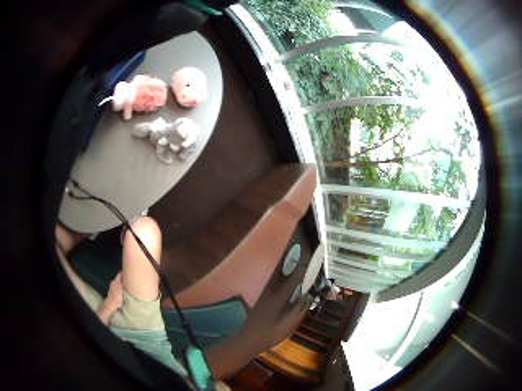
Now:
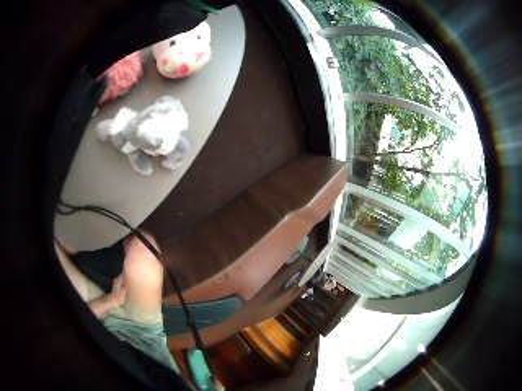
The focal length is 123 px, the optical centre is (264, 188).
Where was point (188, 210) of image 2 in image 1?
[182, 222]
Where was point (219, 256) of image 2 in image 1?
[215, 253]
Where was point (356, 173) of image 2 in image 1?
[331, 176]
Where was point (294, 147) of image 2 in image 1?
[268, 160]
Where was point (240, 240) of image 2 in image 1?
[232, 236]
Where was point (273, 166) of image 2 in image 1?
[252, 178]
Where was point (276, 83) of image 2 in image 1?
[246, 110]
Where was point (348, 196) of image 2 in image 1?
[328, 198]
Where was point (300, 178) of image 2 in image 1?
[277, 182]
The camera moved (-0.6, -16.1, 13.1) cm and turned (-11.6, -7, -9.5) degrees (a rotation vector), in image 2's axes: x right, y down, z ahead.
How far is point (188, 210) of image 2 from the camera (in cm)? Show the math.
Same point in image 1: (182, 222)
Lens distortion: too large to triangulate
Depth ≈ 71.8 cm
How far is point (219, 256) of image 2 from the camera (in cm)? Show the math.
Same point in image 1: (215, 253)
Lens distortion: too large to triangulate
Depth ≈ 54.1 cm
